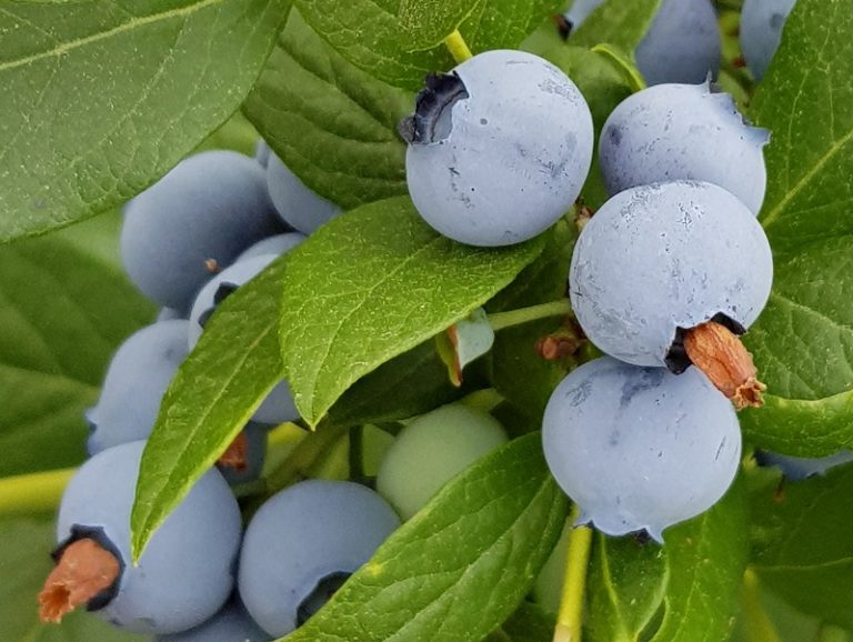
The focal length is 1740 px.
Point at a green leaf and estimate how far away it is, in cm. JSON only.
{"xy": [210, 399], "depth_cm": 15.6}
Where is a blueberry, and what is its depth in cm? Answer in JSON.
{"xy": [668, 268], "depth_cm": 13.1}
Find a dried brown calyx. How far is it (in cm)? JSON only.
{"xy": [724, 362], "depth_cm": 12.8}
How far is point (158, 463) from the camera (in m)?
0.15
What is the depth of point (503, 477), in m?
0.16
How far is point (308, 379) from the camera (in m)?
0.14
